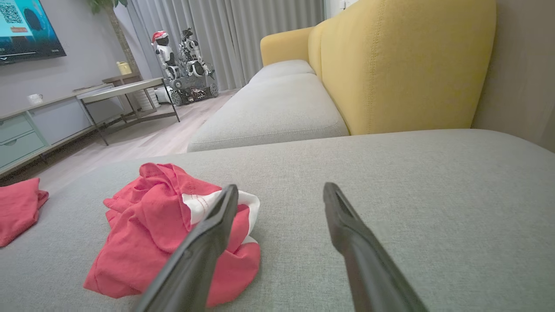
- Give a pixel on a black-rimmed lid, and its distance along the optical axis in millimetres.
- No black-rimmed lid in view, so I can't say.
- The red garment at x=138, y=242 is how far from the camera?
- roughly 194 millimetres
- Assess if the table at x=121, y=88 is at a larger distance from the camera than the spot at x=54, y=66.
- no
